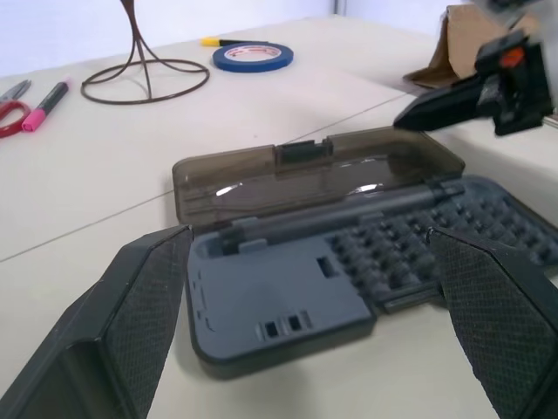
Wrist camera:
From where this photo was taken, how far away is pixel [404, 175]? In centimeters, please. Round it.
26
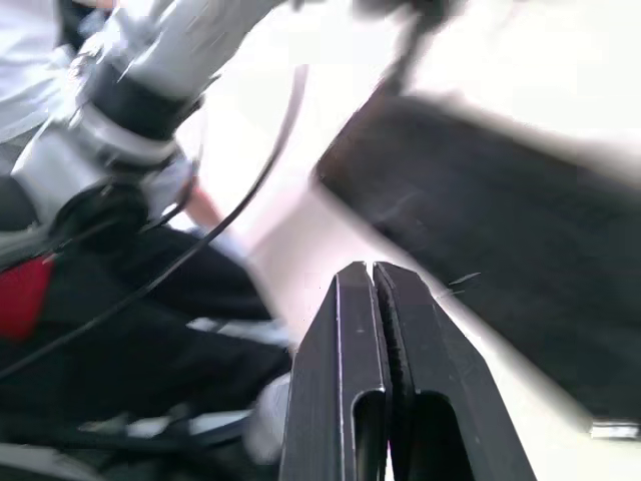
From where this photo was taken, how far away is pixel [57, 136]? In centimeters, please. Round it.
22
